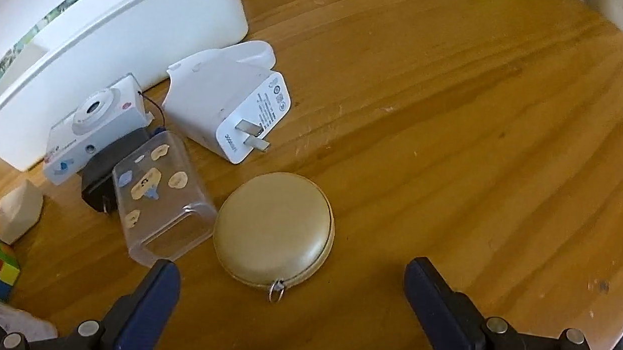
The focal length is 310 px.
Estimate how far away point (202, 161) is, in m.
0.18
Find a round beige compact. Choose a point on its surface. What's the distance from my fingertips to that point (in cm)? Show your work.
Where the fingertips would meet: at (297, 262), depth ≈ 12.9 cm
Round beige compact: at (273, 231), depth ≈ 12.5 cm
Forward = object depth − fingertip depth = 12.5 − 12.9 = -0.4 cm
Right of the fingertips ≈ -1.0 cm
Down from the fingertips ≈ -1.5 cm
Straight-line distance = √(forward² + right² + down²) = √((-0.4)² + (-1.0)² + (-1.5)²) = 1.8 cm
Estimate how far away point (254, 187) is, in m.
0.14
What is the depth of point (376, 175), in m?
0.15
